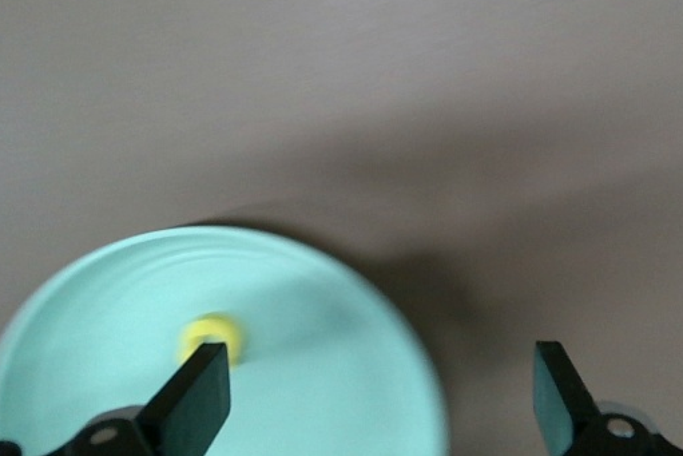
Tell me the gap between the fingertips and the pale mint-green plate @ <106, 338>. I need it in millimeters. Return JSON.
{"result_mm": 153}
